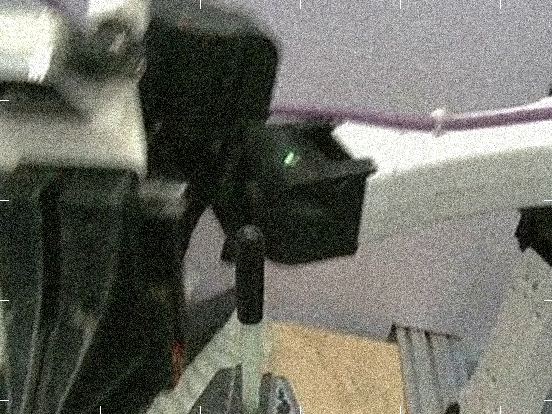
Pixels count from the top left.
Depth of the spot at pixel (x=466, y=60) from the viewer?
31 in.
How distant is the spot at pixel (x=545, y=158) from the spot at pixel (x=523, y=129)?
1 in.
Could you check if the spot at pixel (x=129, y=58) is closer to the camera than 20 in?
Yes.
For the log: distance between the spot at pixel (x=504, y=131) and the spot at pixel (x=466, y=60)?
15 in.
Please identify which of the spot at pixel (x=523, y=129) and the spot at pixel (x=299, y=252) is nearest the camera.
The spot at pixel (x=299, y=252).
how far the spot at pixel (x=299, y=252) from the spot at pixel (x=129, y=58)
6 in.
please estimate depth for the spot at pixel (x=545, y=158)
17 in.
